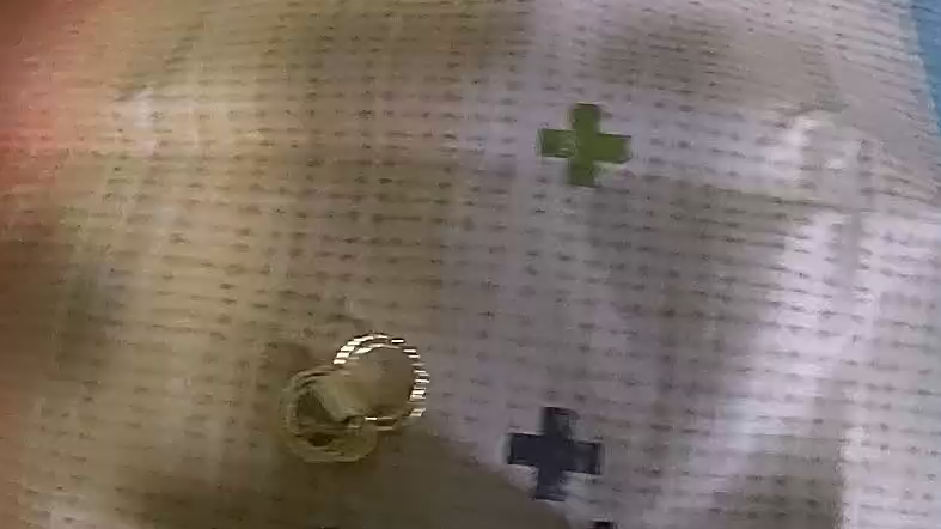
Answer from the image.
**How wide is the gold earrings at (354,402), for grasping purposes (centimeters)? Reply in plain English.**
I'd estimate 1.7 centimeters.

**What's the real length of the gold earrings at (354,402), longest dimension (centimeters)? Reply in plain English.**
2.7 centimeters.

